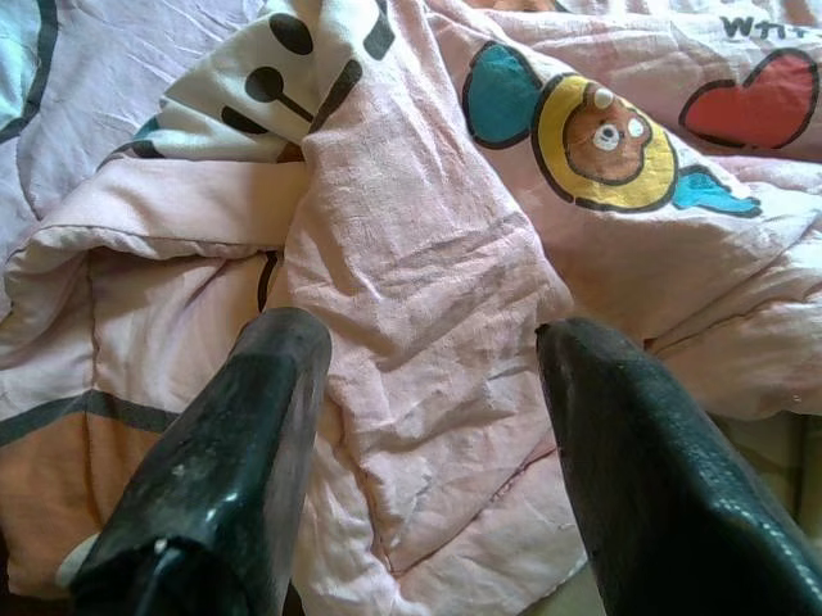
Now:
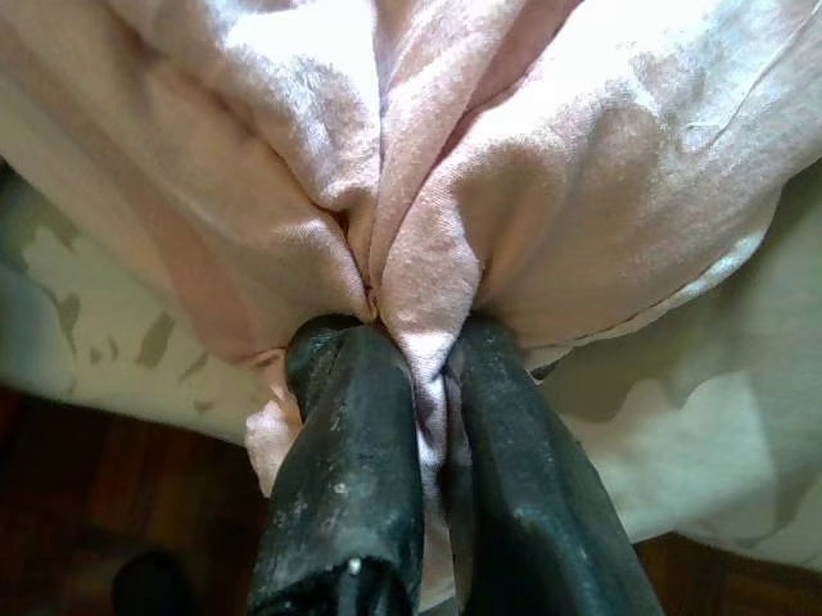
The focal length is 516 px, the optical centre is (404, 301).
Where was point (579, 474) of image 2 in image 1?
on the gripper
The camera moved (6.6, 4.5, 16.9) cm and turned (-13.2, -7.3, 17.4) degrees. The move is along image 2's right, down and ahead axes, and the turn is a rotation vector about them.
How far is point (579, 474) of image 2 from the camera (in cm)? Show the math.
Same point in image 1: it moves with the camera, so can't triangulate
Estimated depth ≈ 6.0 cm
